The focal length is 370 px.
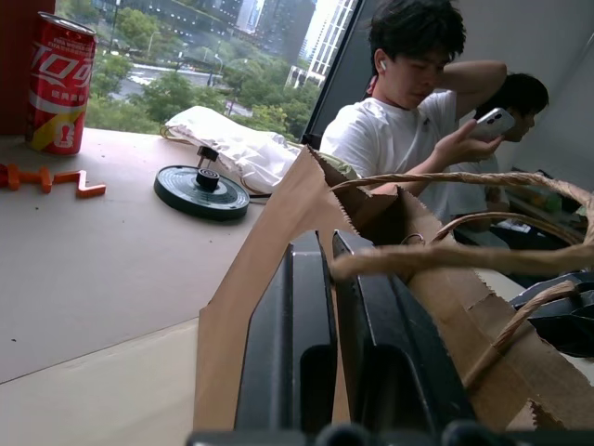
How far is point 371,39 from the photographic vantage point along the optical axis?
86.7 centimetres

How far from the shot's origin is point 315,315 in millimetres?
65

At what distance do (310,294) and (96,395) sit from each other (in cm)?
19.4

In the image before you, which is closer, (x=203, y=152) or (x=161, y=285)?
(x=161, y=285)

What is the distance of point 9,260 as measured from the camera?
0.272 metres

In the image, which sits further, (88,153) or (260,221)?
(88,153)

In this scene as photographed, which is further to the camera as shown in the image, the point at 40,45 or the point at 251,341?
the point at 40,45

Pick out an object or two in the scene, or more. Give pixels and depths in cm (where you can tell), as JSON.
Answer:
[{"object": "phone", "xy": [493, 122]}, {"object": "cord handle", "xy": [446, 255]}, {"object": "white T-shirt", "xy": [399, 139], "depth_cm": 93.4}]

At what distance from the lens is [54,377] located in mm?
204

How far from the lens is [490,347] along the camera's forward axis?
12.9 cm

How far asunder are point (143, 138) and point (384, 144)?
56.5cm

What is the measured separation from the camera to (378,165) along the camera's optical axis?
0.918 metres

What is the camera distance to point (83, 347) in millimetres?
228

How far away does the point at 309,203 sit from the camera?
176 mm

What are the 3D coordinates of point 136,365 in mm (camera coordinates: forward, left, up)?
(227, 104, -88)

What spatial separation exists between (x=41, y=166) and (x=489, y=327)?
459 mm

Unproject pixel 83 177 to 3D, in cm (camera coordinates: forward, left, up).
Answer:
(40.2, 24.4, 5.2)

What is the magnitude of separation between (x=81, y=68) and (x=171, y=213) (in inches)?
7.51
